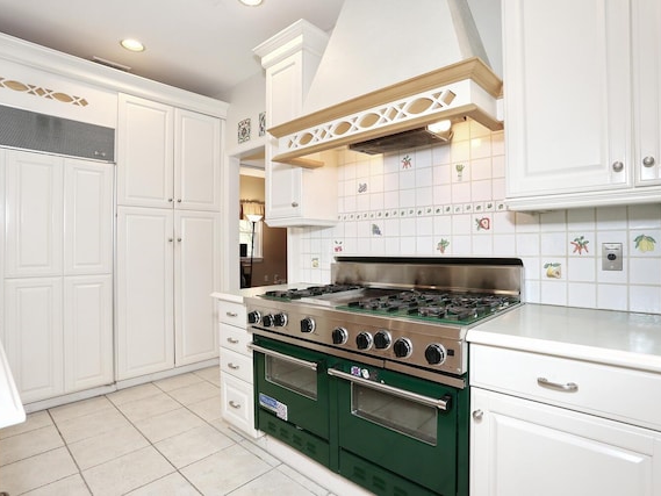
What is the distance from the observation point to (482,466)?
1.20 m

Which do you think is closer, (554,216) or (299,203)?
(554,216)

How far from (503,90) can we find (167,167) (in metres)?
2.69

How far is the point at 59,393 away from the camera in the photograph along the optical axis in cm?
273

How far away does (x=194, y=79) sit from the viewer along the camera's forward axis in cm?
341

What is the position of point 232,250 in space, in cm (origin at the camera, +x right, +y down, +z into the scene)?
(-92, 2, 358)

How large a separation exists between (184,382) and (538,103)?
3.16 metres

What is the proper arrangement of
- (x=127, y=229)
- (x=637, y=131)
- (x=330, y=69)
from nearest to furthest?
1. (x=637, y=131)
2. (x=330, y=69)
3. (x=127, y=229)

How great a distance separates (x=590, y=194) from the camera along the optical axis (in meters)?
1.26

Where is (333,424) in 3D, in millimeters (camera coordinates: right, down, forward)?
(18, 770, 1628)

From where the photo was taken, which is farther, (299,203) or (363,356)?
(299,203)

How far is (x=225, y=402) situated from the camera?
7.52 ft

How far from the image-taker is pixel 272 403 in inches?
76.6

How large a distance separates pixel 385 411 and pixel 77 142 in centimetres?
281

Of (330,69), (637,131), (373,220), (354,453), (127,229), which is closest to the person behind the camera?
(637,131)

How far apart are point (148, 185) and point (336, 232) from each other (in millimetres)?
1676

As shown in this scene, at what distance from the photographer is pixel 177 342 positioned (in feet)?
10.7

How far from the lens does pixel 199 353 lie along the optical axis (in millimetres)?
3416

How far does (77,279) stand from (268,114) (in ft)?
6.04

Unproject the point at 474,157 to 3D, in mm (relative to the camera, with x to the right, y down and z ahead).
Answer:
(717, -450, 1822)

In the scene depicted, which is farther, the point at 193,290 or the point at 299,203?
the point at 193,290

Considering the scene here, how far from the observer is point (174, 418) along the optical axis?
252 centimetres

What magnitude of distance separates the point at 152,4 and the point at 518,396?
2830mm
